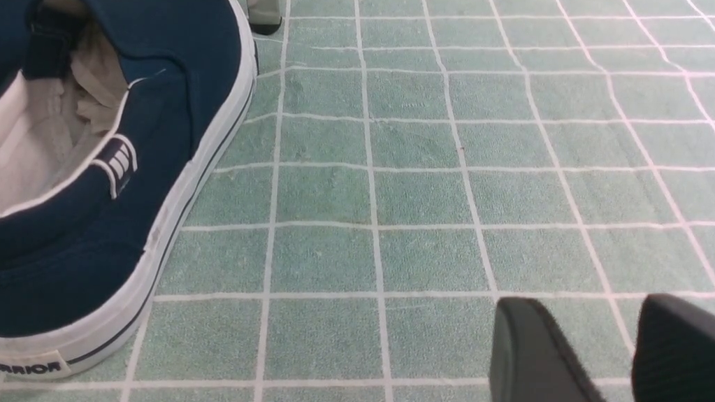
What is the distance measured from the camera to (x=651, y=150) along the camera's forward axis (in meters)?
0.339

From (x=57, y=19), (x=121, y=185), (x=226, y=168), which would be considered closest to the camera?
(x=121, y=185)

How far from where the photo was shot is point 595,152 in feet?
1.106

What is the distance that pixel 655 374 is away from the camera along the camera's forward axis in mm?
106

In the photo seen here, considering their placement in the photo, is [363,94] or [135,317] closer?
[135,317]

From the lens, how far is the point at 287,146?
332 millimetres

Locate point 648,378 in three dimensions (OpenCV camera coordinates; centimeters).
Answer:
(4.9, 3.0, 10.9)

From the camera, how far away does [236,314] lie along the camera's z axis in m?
0.256

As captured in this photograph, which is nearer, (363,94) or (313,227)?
(313,227)

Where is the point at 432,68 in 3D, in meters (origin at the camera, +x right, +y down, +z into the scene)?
(0.046, -0.081, 0.390)

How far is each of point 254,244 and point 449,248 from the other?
88mm

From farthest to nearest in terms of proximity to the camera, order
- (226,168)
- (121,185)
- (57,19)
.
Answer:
(226,168)
(57,19)
(121,185)

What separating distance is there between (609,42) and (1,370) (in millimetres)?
385

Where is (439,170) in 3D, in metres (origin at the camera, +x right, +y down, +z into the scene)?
(0.041, -0.015, 0.322)

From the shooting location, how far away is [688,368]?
0.092 metres

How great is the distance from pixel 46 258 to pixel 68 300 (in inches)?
0.77

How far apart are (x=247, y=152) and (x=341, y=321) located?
114 mm

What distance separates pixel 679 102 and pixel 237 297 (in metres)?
0.276

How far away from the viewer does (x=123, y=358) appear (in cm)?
24.1

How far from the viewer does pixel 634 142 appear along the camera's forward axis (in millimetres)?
344

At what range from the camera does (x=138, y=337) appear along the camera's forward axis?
0.247 metres

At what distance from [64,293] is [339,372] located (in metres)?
0.102

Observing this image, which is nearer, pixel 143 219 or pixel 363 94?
pixel 143 219
